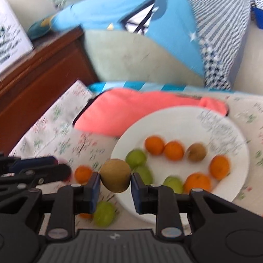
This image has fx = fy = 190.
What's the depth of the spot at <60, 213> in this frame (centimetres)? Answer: 6.7 centimetres, roughly.
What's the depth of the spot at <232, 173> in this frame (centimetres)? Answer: 22.5 centimetres, roughly.
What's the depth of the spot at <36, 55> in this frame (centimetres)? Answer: 38.0 centimetres, roughly.
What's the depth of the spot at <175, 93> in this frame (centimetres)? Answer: 40.2 centimetres, roughly.
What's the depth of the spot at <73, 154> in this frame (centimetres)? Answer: 35.8 centimetres, roughly.
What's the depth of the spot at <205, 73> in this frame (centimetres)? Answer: 41.4 centimetres, roughly.
